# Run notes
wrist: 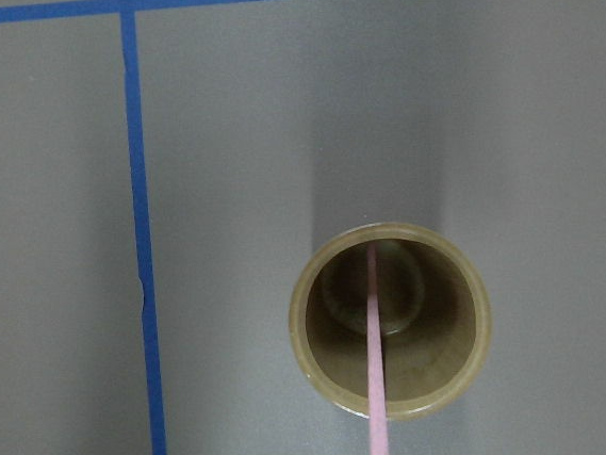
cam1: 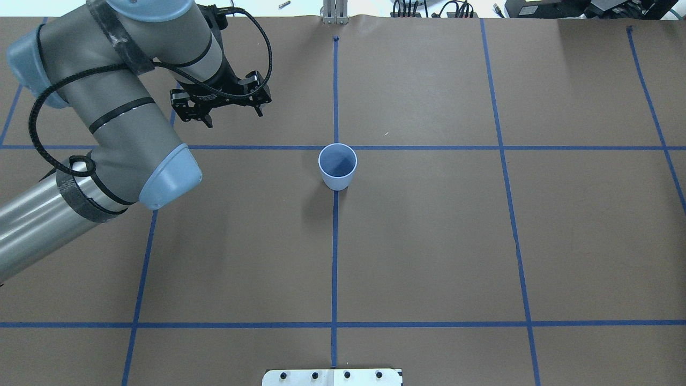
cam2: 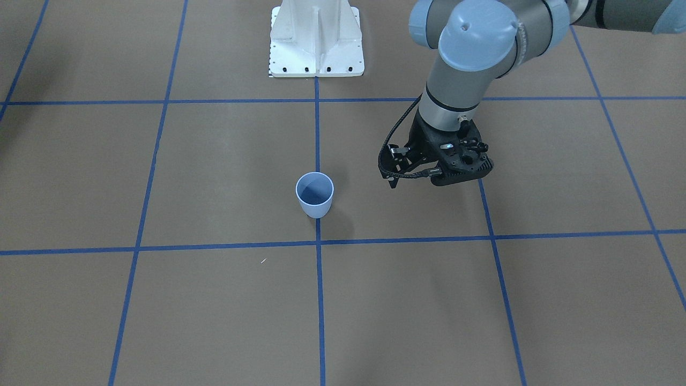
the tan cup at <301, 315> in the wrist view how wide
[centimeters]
Approx. 8.3 cm
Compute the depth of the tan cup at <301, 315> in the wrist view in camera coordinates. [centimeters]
Approx. 20.4 cm
